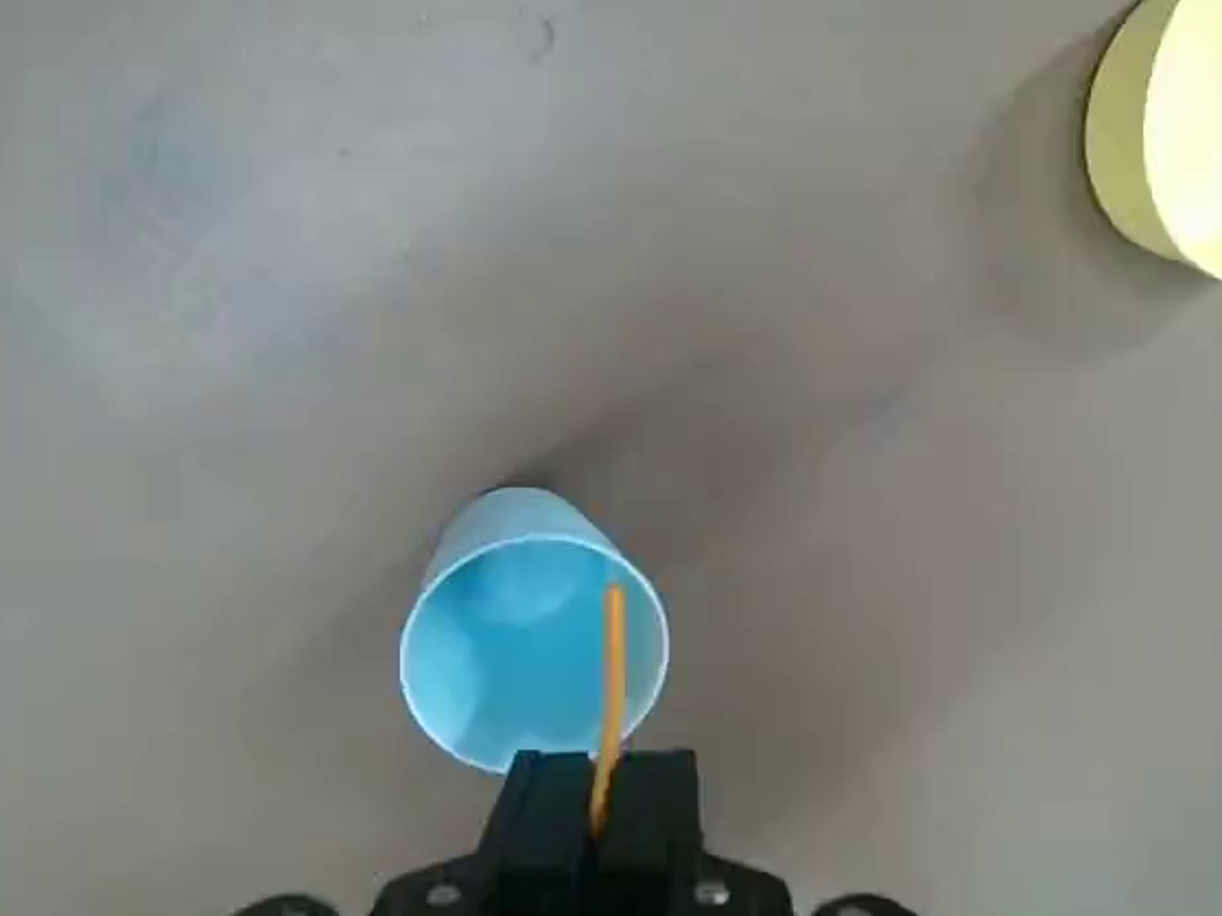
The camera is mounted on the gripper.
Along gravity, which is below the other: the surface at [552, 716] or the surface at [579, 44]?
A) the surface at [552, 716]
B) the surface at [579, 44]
B) the surface at [579, 44]
